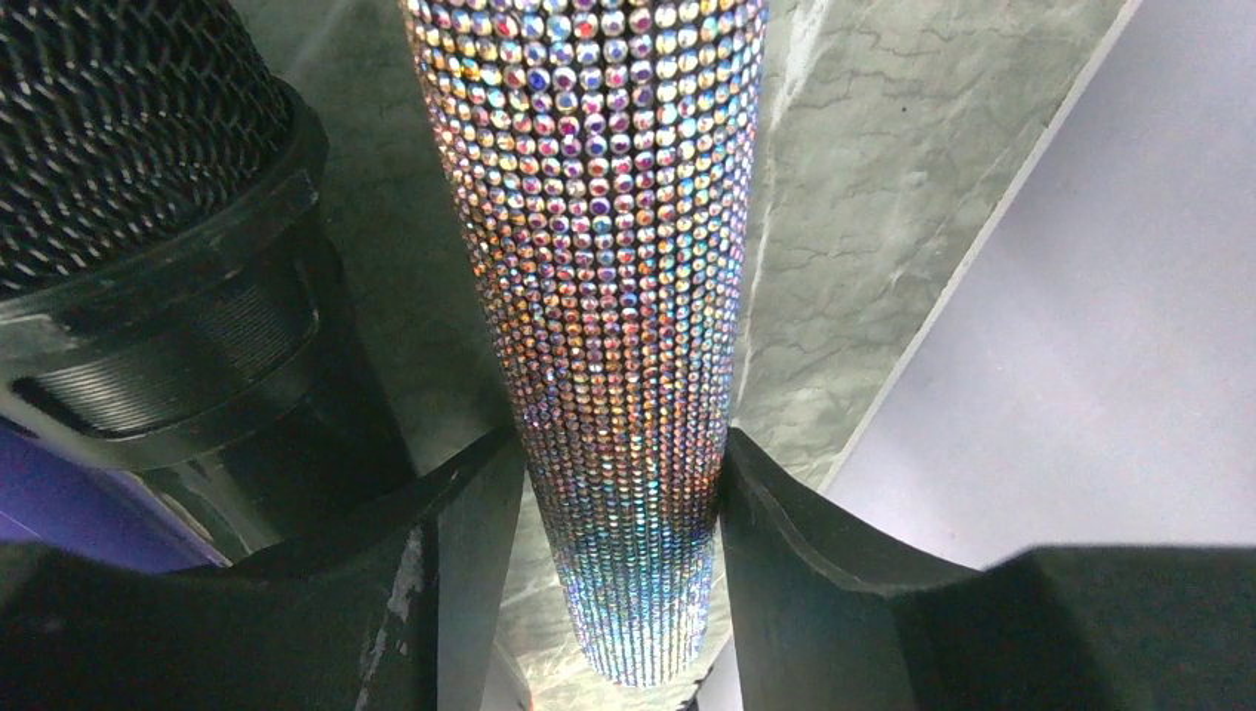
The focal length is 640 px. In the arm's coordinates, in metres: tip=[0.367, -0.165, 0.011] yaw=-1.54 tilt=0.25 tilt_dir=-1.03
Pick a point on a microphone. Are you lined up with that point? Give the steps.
Microphone: pixel (190, 376)
Where the gripper would land: (614, 433)
Error right in the picture ~ -0.053 m
Error up in the picture ~ 0.065 m
Picture right, in the arm's axes = (cos(yaw), sin(yaw)) = (cos(-1.54), sin(-1.54)) = (0.031, -1.000)
Picture up, in the arm's axes = (-sin(yaw), cos(yaw)) = (1.000, 0.031)
Move = error right * picture right + error up * picture up = -0.053 * (0.031, -1.000) + 0.065 * (1.000, 0.031) = (0.063, 0.055) m
Goal = tip + move = (0.367, -0.165) + (0.063, 0.055) = (0.430, -0.110) m
Length of the move = sqrt(0.063**2 + 0.055**2) = 0.084 m
Lined up (within 0.02 m)? 0.084 >= 0.02, so no
